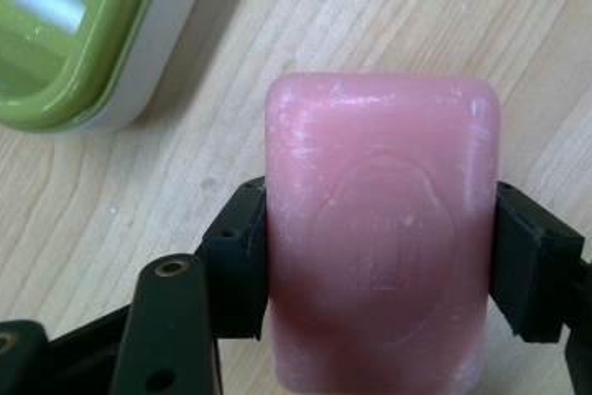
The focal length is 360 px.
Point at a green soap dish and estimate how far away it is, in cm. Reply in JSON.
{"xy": [79, 51], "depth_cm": 7.9}
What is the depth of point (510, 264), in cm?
7.2
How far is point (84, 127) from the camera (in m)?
0.091
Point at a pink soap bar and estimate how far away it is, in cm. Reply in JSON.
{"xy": [383, 140], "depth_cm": 6.6}
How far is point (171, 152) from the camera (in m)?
0.120
